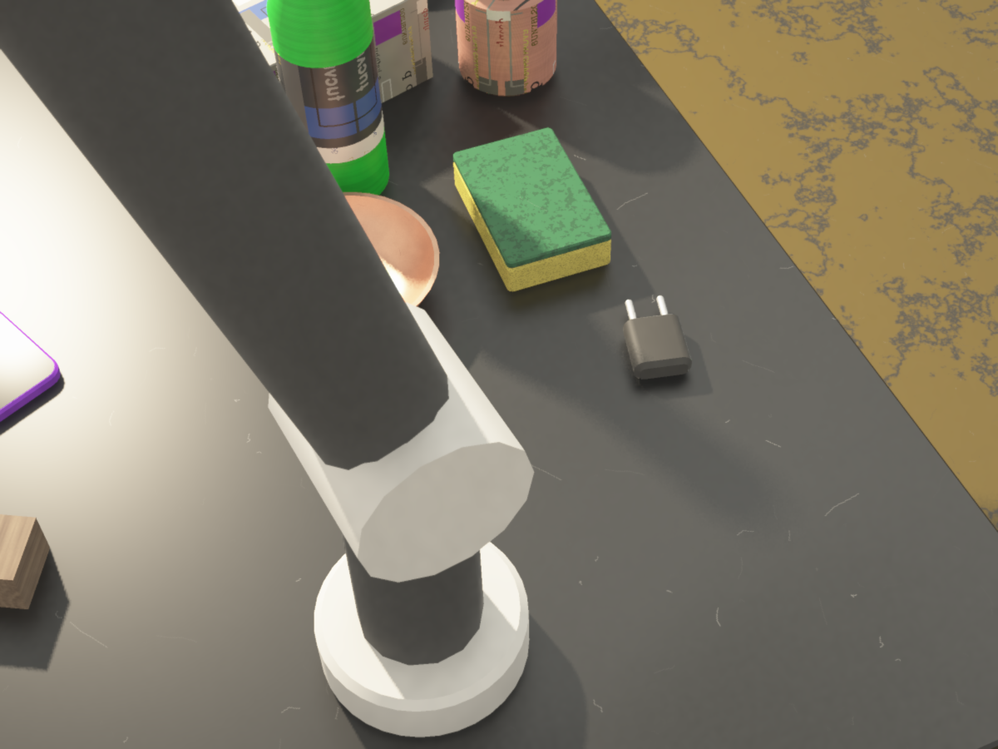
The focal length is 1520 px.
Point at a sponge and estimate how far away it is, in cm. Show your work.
Location: (531, 209)
Opposite edges: (480, 233), (582, 182)
Apparent size = √((582 − 480)² + (233 − 182)²) = 114 px
True size ≈ 7.2 cm
Depth = focal length × true size ÷ apparent size = 1520 × 7.2 ÷ 114 = 96.0 cm
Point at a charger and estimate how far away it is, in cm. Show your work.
Location: (656, 344)
Opposite edges: (626, 344), (682, 330)
Apparent size = √((682 − 626)² + (344 − 330)²) = 58 px
True size ≈ 3.4 cm
Depth = focal length × true size ÷ apparent size = 1520 × 3.4 ÷ 58 = 89.1 cm
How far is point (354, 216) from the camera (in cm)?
52.1
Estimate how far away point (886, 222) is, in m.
1.828
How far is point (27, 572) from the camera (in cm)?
78.7
